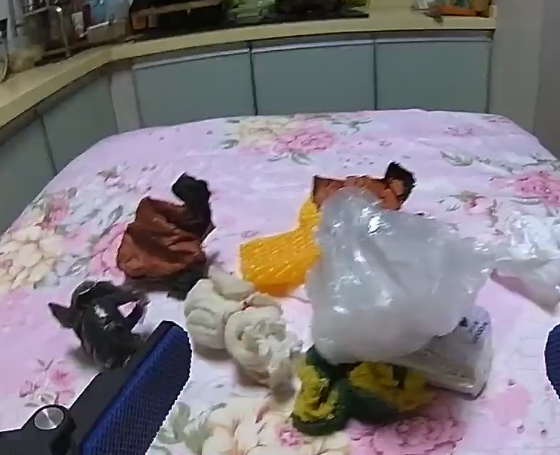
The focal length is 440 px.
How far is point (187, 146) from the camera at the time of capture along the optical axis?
57.8 cm

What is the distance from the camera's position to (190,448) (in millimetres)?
212

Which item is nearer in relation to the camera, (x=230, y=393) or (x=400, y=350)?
(x=400, y=350)

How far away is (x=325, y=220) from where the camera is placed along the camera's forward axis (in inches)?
8.38

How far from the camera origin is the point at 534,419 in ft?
0.620

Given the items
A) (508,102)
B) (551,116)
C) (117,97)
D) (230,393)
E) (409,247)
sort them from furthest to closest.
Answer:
(117,97), (508,102), (551,116), (230,393), (409,247)

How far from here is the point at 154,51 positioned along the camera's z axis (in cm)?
119.6

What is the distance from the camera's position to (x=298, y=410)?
0.691 ft

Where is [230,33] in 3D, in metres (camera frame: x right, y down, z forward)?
(-0.160, -0.549, 1.181)

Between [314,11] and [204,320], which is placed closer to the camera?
[204,320]

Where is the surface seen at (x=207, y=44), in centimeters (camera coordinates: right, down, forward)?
(-22.6, -52.0, 119.1)

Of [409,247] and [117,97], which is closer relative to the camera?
[409,247]

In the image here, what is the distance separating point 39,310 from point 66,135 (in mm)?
755

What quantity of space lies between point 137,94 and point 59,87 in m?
0.383

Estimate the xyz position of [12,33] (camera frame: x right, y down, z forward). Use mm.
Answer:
(-943, -620, 1193)

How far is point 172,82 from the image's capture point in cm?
123.8

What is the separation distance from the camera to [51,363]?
0.896 feet

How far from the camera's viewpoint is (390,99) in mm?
1273

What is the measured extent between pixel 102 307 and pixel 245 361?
95 mm

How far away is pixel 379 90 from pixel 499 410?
1188mm

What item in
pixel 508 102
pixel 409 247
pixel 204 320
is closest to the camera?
pixel 409 247

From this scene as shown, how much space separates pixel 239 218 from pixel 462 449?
290 mm

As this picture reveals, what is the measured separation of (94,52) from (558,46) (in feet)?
4.267
